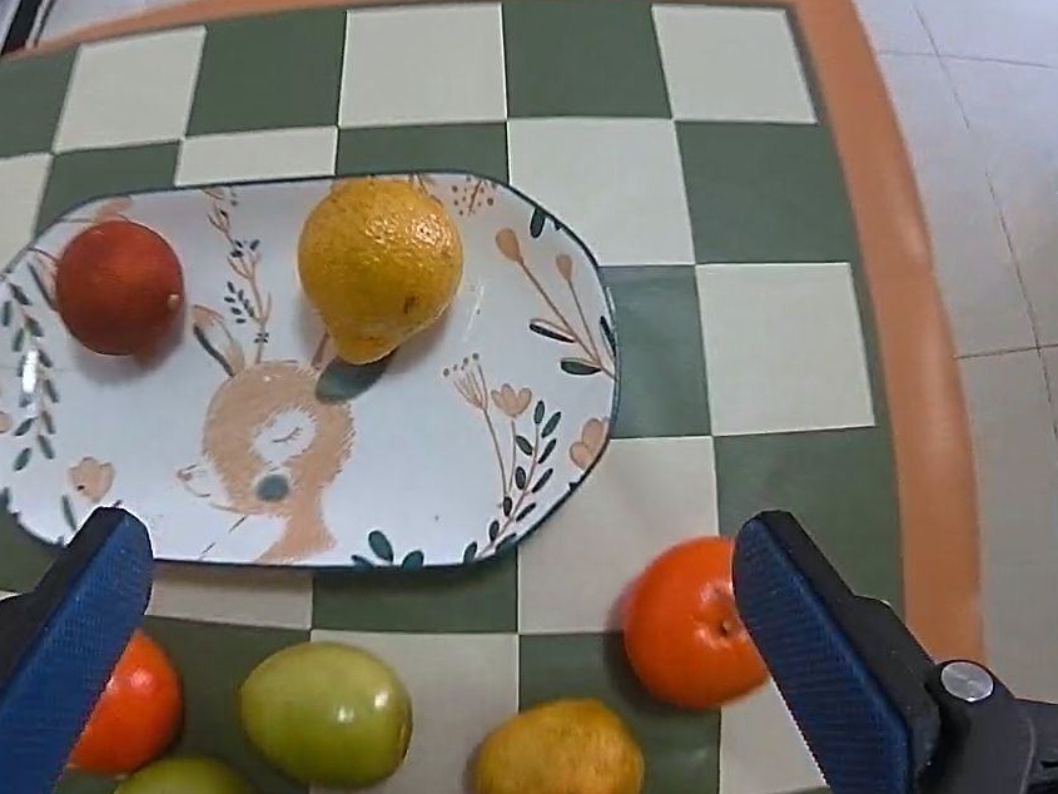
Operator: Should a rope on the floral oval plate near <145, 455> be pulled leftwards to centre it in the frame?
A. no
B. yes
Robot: A
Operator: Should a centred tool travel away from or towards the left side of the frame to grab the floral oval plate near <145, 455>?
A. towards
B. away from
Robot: A
